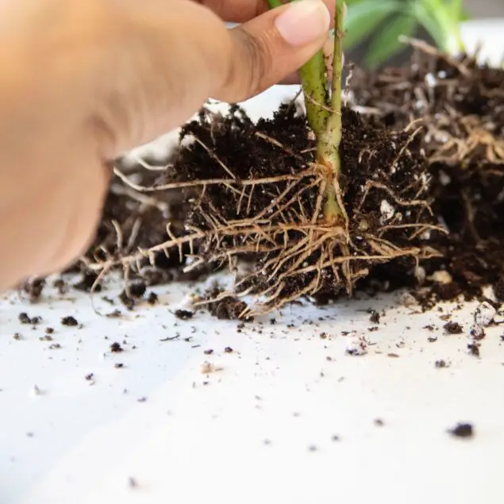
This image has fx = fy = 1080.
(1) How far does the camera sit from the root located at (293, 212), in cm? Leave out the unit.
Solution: 29
